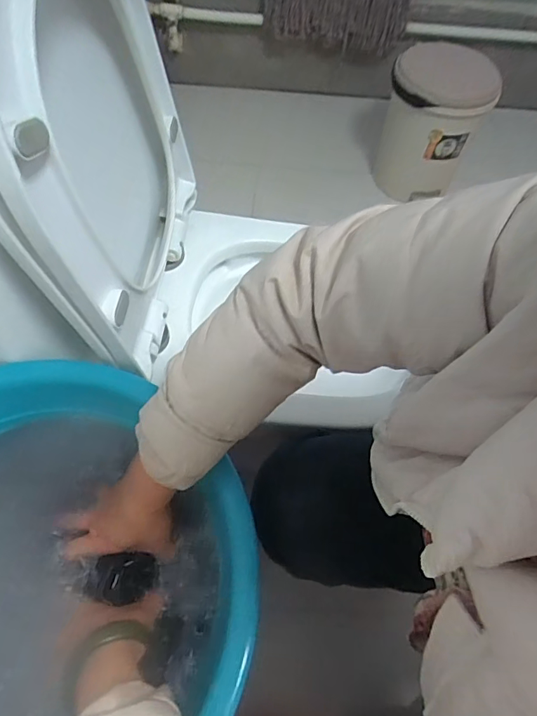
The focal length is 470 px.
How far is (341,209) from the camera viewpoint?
146.9 centimetres

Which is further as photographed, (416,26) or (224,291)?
(416,26)

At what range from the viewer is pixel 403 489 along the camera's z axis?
0.329m

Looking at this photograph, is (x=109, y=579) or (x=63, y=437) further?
(x=63, y=437)

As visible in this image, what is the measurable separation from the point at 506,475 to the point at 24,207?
1.108 ft

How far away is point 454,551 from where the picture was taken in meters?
0.179

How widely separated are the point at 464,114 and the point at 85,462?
3.863ft

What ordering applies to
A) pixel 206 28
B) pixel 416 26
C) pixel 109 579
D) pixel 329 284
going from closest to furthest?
pixel 329 284 < pixel 109 579 < pixel 416 26 < pixel 206 28

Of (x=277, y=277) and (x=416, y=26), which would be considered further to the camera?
(x=416, y=26)

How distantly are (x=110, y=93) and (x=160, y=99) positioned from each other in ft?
0.200

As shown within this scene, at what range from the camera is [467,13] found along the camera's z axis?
134.1 cm

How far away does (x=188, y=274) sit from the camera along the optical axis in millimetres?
755

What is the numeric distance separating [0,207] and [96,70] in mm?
326

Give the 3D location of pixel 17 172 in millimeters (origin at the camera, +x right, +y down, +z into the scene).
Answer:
(-165, -122, 309)

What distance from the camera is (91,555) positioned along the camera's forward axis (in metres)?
0.453

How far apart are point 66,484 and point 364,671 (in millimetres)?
634

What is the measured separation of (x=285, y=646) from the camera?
807 mm

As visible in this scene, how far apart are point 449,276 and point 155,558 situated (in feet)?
1.244

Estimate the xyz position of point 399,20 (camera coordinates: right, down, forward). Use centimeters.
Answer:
(40.8, -105.1, 146.1)

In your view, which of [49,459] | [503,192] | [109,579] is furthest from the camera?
[49,459]

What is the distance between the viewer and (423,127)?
45.16 inches

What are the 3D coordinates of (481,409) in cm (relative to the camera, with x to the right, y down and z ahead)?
(11.3, 2.7, 24.8)

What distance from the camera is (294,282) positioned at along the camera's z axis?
32.2 centimetres
